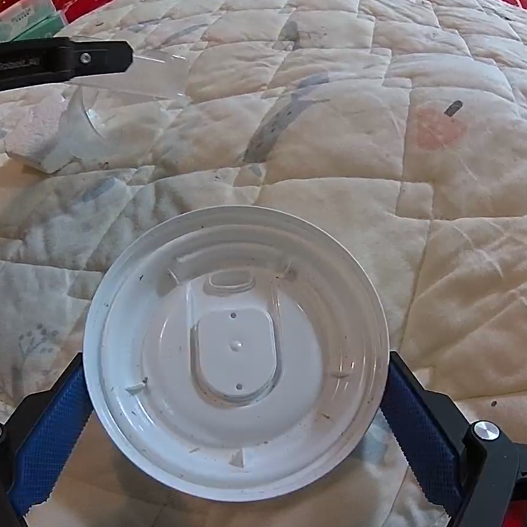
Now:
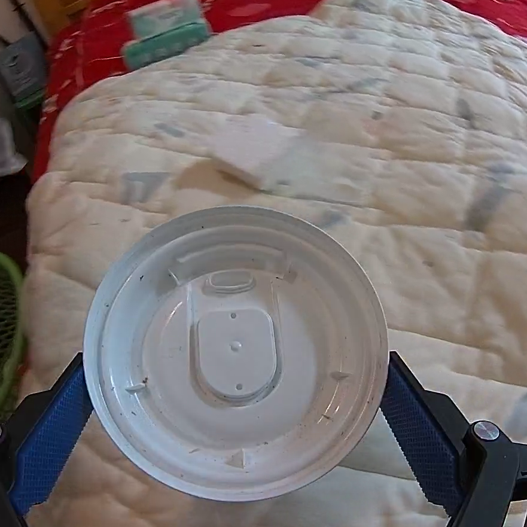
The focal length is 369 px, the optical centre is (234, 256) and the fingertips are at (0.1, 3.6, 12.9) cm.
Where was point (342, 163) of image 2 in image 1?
[132, 123]
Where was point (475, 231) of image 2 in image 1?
[256, 163]
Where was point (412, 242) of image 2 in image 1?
[173, 194]
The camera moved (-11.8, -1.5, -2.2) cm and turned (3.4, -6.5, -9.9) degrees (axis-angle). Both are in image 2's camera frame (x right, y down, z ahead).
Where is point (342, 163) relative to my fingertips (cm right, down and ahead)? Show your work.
Match in image 1: (132, 123)
Lens distortion: too large to triangulate
Depth: about 28.4 cm
Right of the camera: about 8.8 cm
Down from the camera: about -7.6 cm
From the fingertips = (right, down, depth) - fingertips = (8.8, -7.6, 28.4) - (0.1, 3.6, 12.9) = (8.7, -11.2, 15.5) cm
Would the fingertips close on that exact spot? no
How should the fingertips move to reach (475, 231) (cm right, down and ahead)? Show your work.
Match in image 1: (256, 163)
Lens distortion: too large to triangulate
Depth: about 19.9 cm
Right of the camera: about 15.5 cm
Down from the camera: about -1.6 cm
From the fingertips = (right, down, depth) - fingertips = (15.5, -1.6, 19.9) - (0.1, 3.6, 12.9) = (15.4, -5.2, 7.0) cm
Would the fingertips close on that exact spot? no
